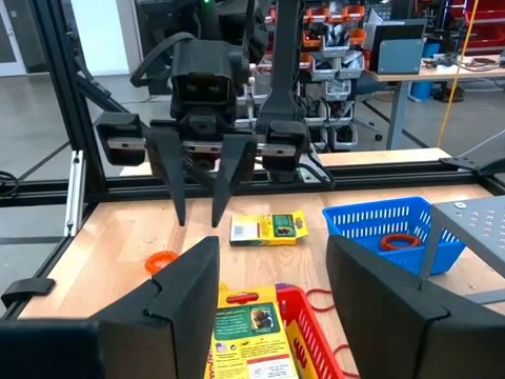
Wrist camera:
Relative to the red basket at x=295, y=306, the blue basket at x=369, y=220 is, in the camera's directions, 13.2 centimeters right, 7.4 centimeters up and 14.9 centimeters forward.
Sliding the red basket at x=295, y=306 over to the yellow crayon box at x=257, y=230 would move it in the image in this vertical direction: up.
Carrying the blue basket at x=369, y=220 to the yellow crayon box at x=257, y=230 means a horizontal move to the left in the frame.
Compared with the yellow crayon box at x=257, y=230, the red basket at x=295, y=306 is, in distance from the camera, closer.
